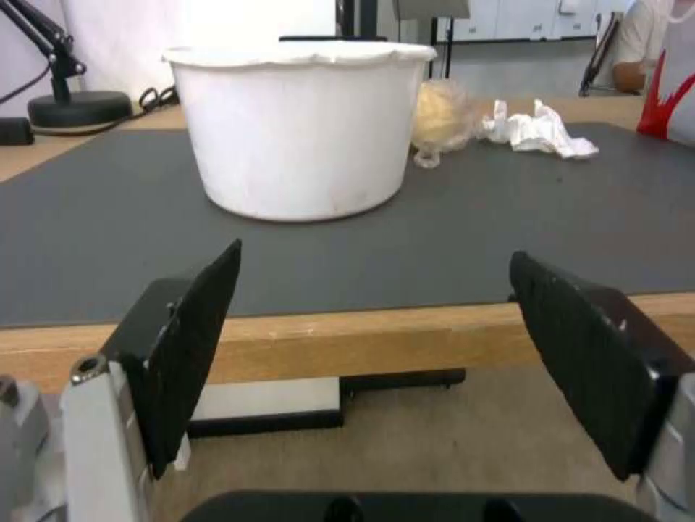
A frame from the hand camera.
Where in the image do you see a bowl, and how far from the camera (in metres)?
<305, 130>, 0.231 metres
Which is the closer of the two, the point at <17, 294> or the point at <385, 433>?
point at <17, 294>
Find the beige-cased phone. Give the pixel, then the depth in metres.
not found
